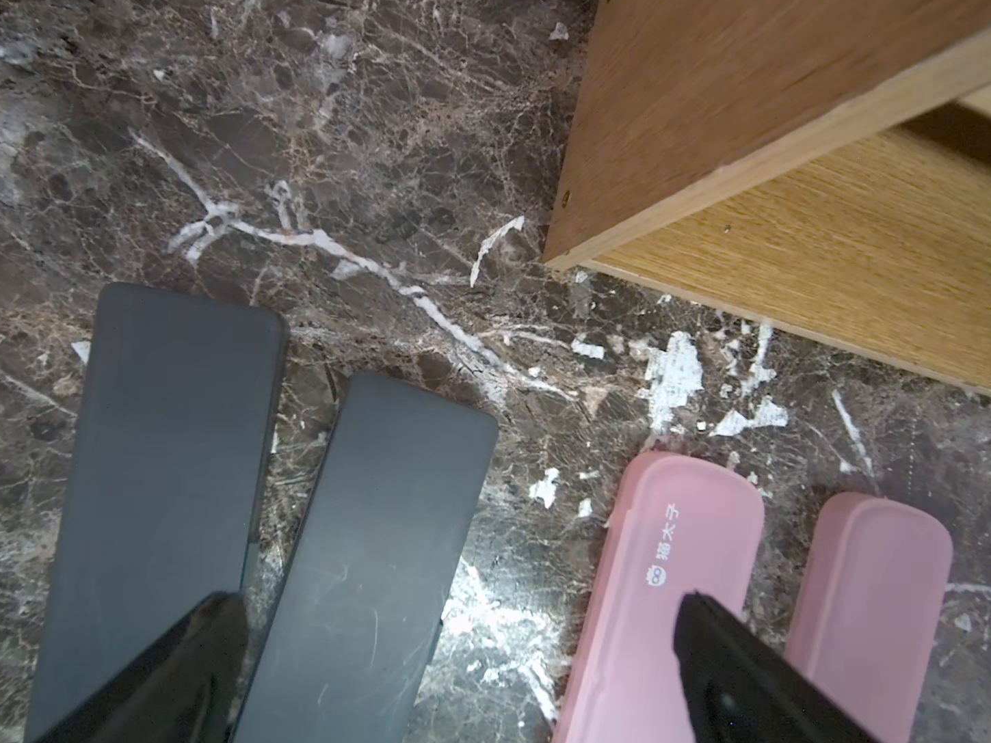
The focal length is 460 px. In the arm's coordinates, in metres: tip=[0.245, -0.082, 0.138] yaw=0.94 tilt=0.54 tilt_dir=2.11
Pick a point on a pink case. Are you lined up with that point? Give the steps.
Pink case: at (881, 549)
Where the gripper would land: (406, 492)
Gap right in the picture ≈ 0.255 m
Gap up in the picture ≈ -0.044 m
Picture right, in the arm's axes = (cos(yaw), sin(yaw)) = (cos(0.94), sin(0.94)) = (0.590, 0.808)
Picture up, in the arm's axes = (-sin(yaw), cos(yaw)) = (-0.808, 0.590)
Move = gap right × picture right + gap up × picture up = 0.255 × (0.590, 0.808) + (-0.044) × (-0.808, 0.590) = (0.186, 0.180) m
Goal = tip + move = (0.245, -0.082) + (0.186, 0.180) = (0.431, 0.098) m
Length of the move = √(0.186² + 0.180²) = 0.259 m
Lined up (within 0.02 m)? 0.259 ≥ 0.02, so no
